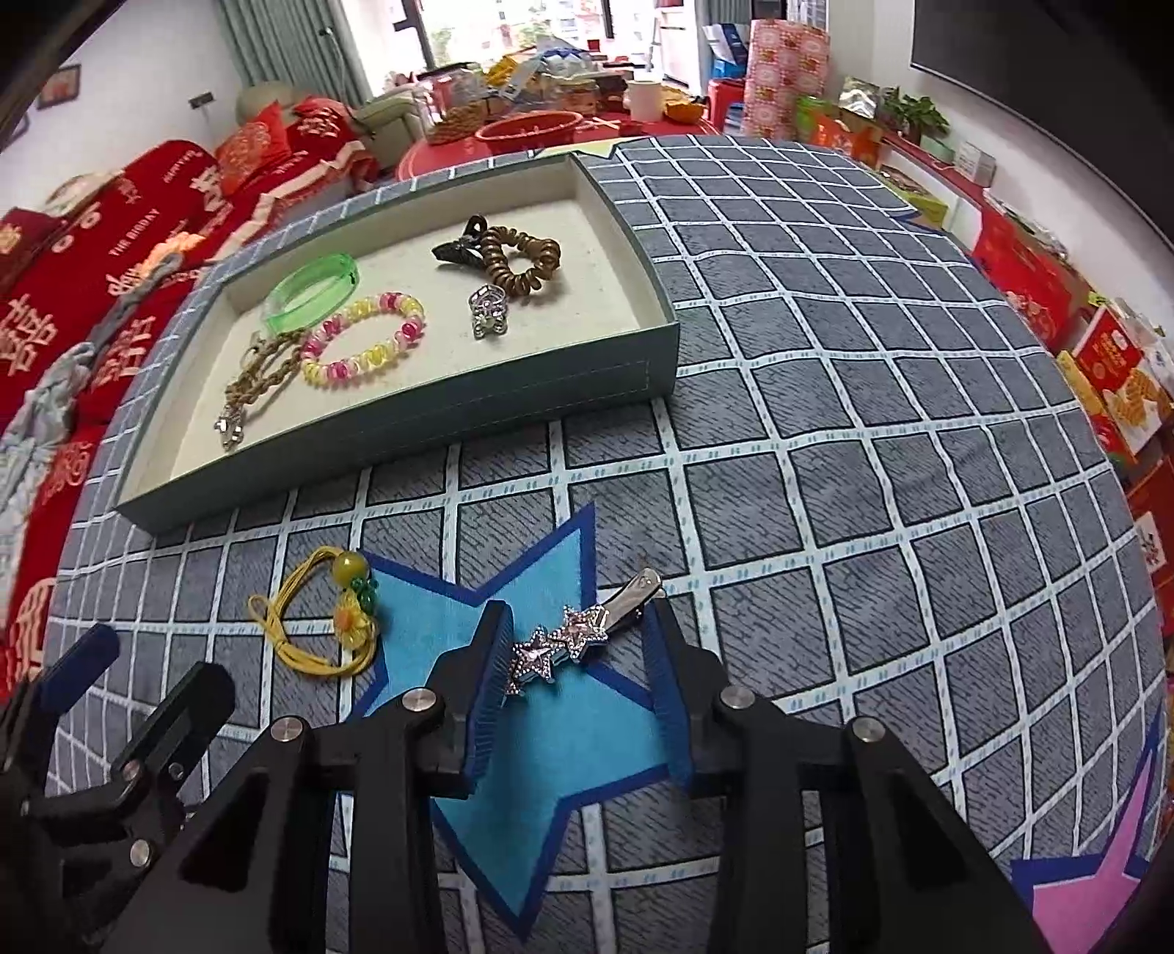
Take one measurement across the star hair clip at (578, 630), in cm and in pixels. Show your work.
Physical size ≈ 1.3 cm
Edges: (563, 609), (590, 647)
Size in the image = sqrt((590 - 563)^2 + (647 - 609)^2) = 47 px
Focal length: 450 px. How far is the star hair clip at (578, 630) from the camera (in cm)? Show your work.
Distance = focal length * physical size / size in the image = 450 * 1.3 / 47 = 12.4 cm
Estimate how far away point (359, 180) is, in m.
1.598
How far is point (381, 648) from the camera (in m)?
0.134
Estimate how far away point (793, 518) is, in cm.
13.7
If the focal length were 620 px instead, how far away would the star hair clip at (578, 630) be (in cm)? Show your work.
Distance = focal length * physical size / size in the image = 620 * 1.3 / 47 = 17.1 cm
